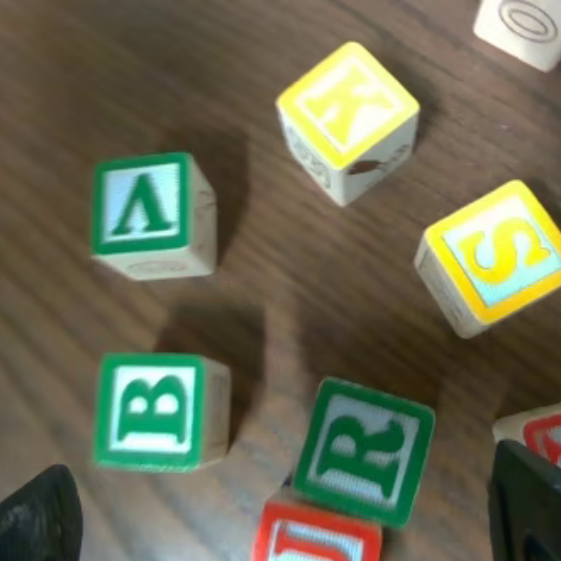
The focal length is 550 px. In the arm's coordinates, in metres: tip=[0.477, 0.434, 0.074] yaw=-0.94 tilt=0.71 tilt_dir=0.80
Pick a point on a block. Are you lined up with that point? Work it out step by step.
Block: pixel (348, 109)
Where the gripper would land, going straight down: (295, 489)
Gap right in the picture ≈ 0.017 m
Gap up in the picture ≈ 0.103 m
Picture right, in the arm's axes = (cos(yaw), sin(yaw)) = (cos(-0.94), sin(-0.94)) = (0.590, -0.808)
Picture up, in the arm's axes = (-sin(yaw), cos(yaw)) = (0.808, 0.590)
Move = gap right · picture right + gap up · picture up = 0.017 · (0.590, -0.808) + 0.103 · (0.808, 0.590) = (0.093, 0.047) m
Target = tip + move = (0.477, 0.434) + (0.093, 0.047) = (0.570, 0.481) m
Length of the move = √(0.093² + 0.047²) = 0.104 m
Lined up (within 0.02 m)? 0.104 ≥ 0.02, so no
